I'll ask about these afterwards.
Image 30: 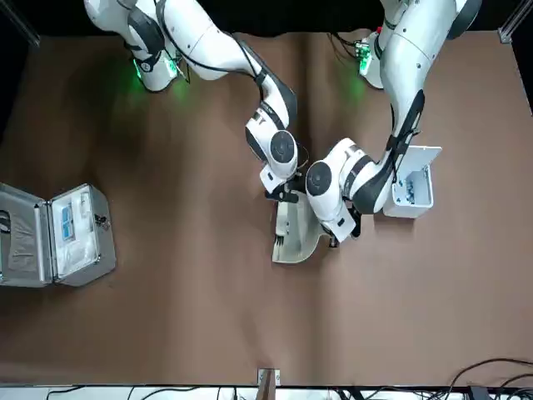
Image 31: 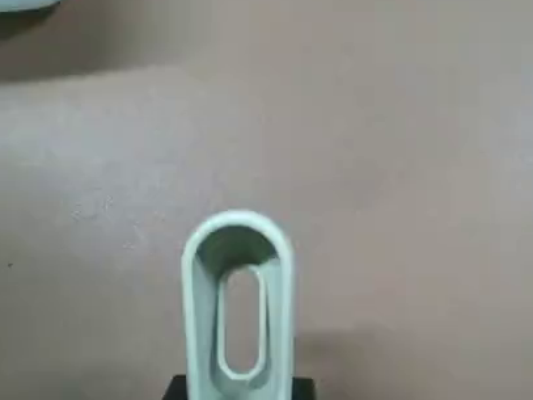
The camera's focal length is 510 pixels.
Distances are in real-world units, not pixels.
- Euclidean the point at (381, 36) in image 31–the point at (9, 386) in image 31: 9.7 inches
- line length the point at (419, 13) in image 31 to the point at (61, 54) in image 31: 7.4 inches
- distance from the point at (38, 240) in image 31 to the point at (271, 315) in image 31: 5.9 inches
